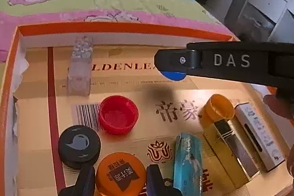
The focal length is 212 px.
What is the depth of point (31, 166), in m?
0.134
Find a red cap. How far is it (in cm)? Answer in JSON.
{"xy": [118, 115], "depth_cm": 16.9}
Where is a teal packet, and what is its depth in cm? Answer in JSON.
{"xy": [188, 166], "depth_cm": 14.3}
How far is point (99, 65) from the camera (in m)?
0.217
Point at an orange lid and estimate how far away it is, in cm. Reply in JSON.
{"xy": [120, 182], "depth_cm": 11.6}
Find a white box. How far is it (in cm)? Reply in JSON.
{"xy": [257, 135], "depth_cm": 18.1}
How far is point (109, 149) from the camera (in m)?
0.155
